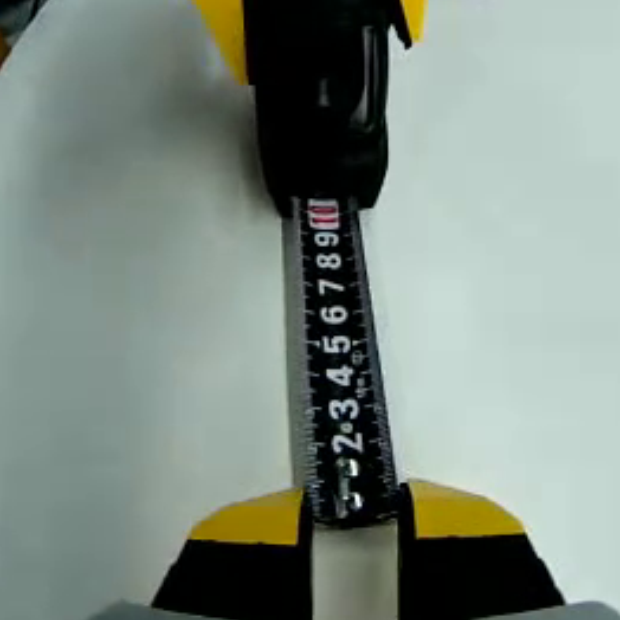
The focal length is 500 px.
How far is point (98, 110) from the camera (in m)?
0.221
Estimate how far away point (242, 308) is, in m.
0.160
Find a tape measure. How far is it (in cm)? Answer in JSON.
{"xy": [344, 448], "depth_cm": 12.4}
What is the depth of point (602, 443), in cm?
13.5
